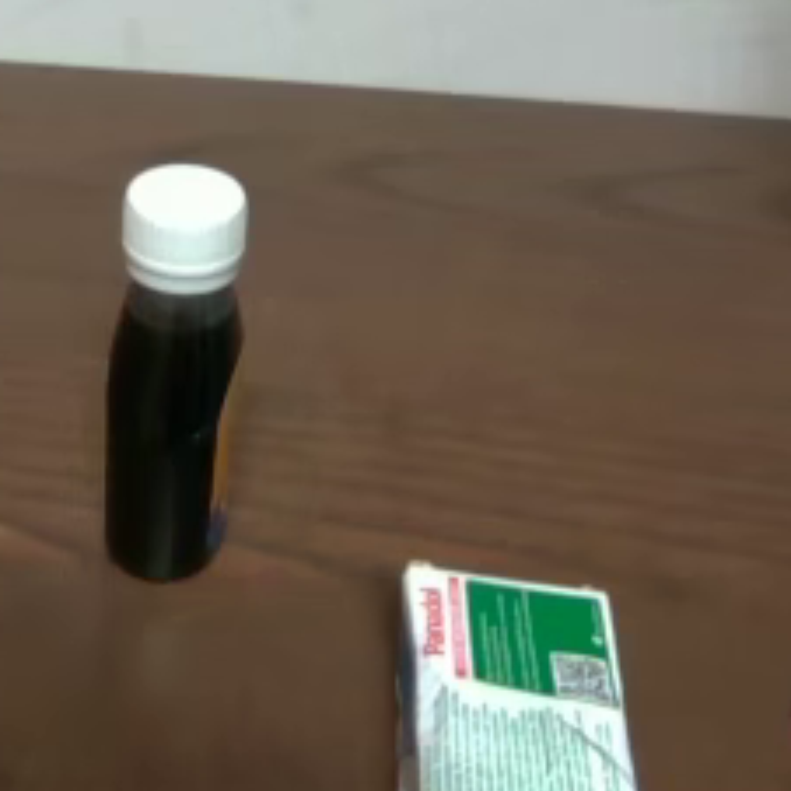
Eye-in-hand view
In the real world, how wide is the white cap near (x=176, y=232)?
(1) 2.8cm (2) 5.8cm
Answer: (1)
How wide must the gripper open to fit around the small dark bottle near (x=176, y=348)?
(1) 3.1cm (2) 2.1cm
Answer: (1)
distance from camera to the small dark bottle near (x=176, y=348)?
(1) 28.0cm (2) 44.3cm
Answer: (1)
